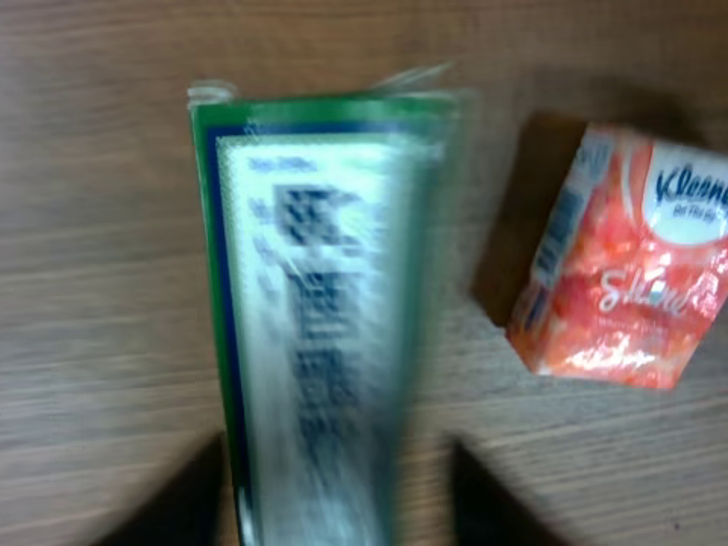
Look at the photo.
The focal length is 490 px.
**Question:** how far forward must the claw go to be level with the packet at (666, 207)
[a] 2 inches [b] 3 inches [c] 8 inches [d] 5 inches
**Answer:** a

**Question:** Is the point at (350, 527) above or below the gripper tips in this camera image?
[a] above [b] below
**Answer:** b

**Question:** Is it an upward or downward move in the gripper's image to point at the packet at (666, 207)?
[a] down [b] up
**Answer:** b

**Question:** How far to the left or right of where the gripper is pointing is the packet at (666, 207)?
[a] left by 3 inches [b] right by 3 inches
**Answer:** b

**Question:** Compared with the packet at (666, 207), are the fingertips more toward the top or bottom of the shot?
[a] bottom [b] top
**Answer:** a

